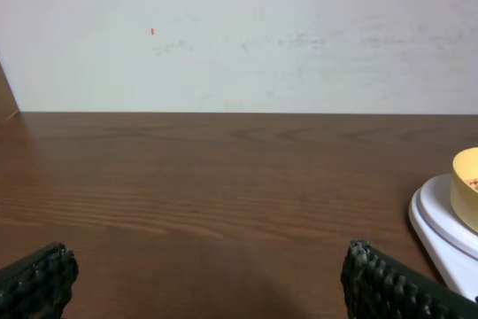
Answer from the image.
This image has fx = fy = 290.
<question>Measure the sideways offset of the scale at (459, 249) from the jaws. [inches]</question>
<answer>8.7 inches to the right.</answer>
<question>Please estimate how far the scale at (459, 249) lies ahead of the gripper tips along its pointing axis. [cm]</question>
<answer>12.2 centimetres.</answer>
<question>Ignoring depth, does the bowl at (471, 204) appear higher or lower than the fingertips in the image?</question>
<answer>Higher.</answer>
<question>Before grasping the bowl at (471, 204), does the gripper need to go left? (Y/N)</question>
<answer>N.</answer>
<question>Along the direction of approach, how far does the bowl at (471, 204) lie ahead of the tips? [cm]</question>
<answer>14.5 centimetres.</answer>
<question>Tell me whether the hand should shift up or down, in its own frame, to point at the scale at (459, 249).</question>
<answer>Down.</answer>
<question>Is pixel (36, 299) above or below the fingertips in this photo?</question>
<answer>Below.</answer>
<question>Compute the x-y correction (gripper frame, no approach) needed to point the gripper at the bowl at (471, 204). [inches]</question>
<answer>9.4 inches to the right, 3.1 inches down.</answer>
